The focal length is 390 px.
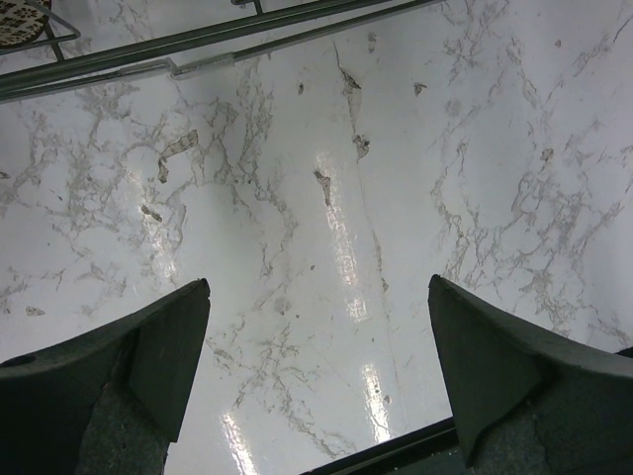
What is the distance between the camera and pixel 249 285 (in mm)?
285

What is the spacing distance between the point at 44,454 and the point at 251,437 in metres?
0.291

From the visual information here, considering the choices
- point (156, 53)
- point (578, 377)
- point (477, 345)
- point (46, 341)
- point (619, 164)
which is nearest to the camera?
point (578, 377)

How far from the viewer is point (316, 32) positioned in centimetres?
24.9

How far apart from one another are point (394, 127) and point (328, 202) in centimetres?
7.1

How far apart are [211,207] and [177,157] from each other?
38 mm

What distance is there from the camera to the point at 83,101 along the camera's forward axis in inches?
9.02

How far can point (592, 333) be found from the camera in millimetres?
386

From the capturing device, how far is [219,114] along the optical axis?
9.79 inches

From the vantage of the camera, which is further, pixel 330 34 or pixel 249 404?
pixel 249 404

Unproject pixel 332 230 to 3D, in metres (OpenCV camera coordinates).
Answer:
(0.008, -0.007, 0.289)

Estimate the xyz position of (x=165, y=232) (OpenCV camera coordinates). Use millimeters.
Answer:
(-106, -5, 261)

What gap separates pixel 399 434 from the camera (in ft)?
1.187

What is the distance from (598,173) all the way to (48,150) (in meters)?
0.417

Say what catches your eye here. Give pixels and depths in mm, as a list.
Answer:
- marble table [327, 148]: 271 mm

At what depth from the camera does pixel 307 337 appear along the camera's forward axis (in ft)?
1.013

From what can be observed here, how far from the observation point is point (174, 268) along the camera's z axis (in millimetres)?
269

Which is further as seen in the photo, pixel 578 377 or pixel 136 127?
pixel 136 127
